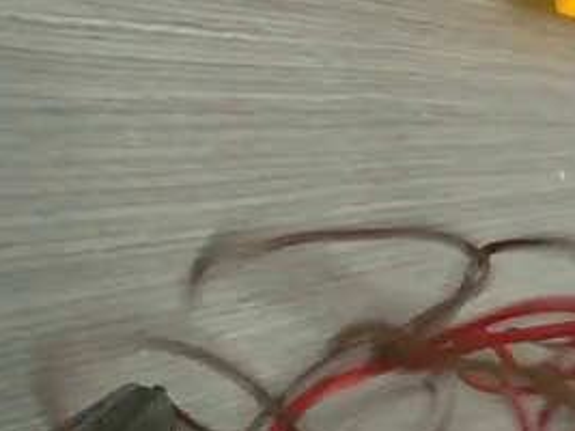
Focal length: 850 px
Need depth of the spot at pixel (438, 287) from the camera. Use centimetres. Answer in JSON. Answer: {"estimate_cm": 28.6}
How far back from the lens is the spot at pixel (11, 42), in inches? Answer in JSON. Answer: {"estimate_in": 7.9}
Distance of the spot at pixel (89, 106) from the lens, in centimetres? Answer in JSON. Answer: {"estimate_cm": 21.0}
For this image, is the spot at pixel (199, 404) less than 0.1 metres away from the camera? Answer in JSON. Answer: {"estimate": false}
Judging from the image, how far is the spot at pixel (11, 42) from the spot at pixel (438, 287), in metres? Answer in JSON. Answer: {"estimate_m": 0.153}
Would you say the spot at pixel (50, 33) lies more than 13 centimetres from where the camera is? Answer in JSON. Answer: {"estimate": true}
